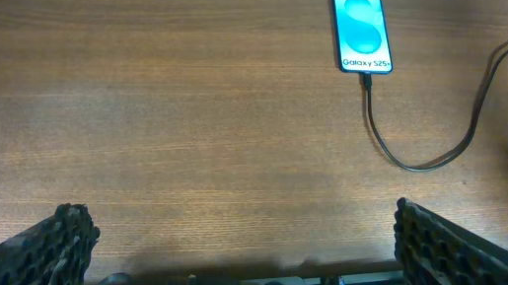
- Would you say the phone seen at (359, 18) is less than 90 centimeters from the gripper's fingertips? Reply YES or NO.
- YES
